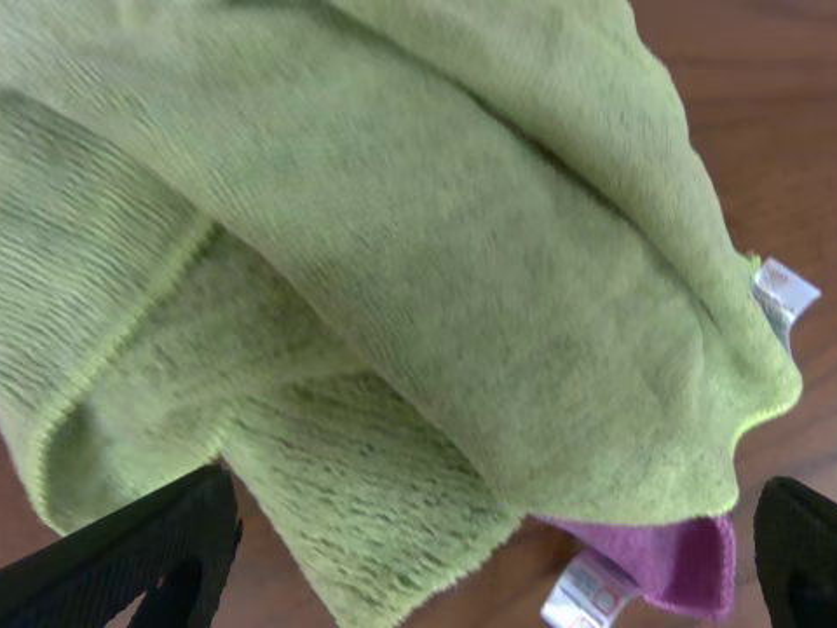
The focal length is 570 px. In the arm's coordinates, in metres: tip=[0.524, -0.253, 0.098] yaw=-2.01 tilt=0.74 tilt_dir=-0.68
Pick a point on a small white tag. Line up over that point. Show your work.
Small white tag: pixel (595, 590)
Going straight down, the gripper lands at: (449, 505)
Gap right in the picture ~ 0.054 m
Gap up in the picture ~ -0.029 m
Picture right, in the arm's axes = (cos(yaw), sin(yaw)) = (cos(-2.01), sin(-2.01)) = (-0.425, -0.905)
Picture up, in the arm's axes = (-sin(yaw), cos(yaw)) = (0.905, -0.425)
Move = gap right * picture right + gap up * picture up = 0.054 * (-0.425, -0.905) + (-0.029) * (0.905, -0.425) = (-0.049, -0.037) m
Goal = tip + move = (0.524, -0.253) + (-0.049, -0.037) = (0.475, -0.290) m
Distance to move = sqrt((-0.049)**2 + (-0.037)**2) = 0.061 m
Lined up already (within 0.02 m)? 0.061 >= 0.02, so no
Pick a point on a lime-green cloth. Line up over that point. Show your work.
Lime-green cloth: pixel (360, 271)
Going straight down, the gripper lands at: (449, 505)
Gap right in the picture ~ -0.025 m
Gap up in the picture ~ 0.049 m
Picture right, in the arm's axes = (cos(yaw), sin(yaw)) = (cos(-2.01), sin(-2.01)) = (-0.425, -0.905)
Picture up, in the arm's axes = (-sin(yaw), cos(yaw)) = (0.905, -0.425)
Move = gap right * picture right + gap up * picture up = -0.025 * (-0.425, -0.905) + 0.049 * (0.905, -0.425) = (0.055, 0.002) m
Goal = tip + move = (0.524, -0.253) + (0.055, 0.002) = (0.579, -0.251) m
Distance to move = sqrt(0.055**2 + 0.002**2) = 0.055 m
Lined up already (within 0.02 m)? 0.055 >= 0.02, so no
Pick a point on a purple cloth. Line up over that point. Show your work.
Purple cloth: pixel (677, 557)
Going straight down, the gripper lands at: (449, 505)
Gap right in the picture ~ 0.078 m
Gap up in the picture ~ -0.018 m
Picture right, in the arm's axes = (cos(yaw), sin(yaw)) = (cos(-2.01), sin(-2.01)) = (-0.425, -0.905)
Picture up, in the arm's axes = (-sin(yaw), cos(yaw)) = (0.905, -0.425)
Move = gap right * picture right + gap up * picture up = 0.078 * (-0.425, -0.905) + (-0.018) * (0.905, -0.425) = (-0.049, -0.063) m
Goal = tip + move = (0.524, -0.253) + (-0.049, -0.063) = (0.475, -0.316) m
Distance to move = sqrt((-0.049)**2 + (-0.063)**2) = 0.080 m
Lined up already (within 0.02 m)? 0.080 >= 0.02, so no
